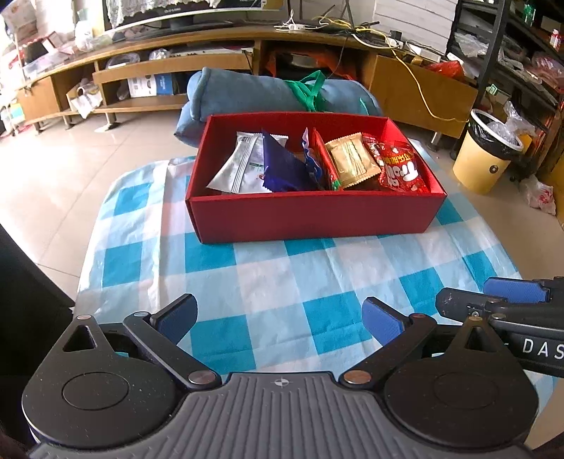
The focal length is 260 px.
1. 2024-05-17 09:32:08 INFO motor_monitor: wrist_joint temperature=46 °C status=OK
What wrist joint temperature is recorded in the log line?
The recorded wrist joint temperature is 46 °C.
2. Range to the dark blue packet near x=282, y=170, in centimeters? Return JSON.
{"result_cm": 26}
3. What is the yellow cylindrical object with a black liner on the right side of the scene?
It is a waste bin.
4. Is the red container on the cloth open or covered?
Open at the top
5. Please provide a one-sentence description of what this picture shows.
A black robotic gripper faces a red box of assorted packets on a blue and white checked cloth, with a cluttered desk and a waste bin in the background.
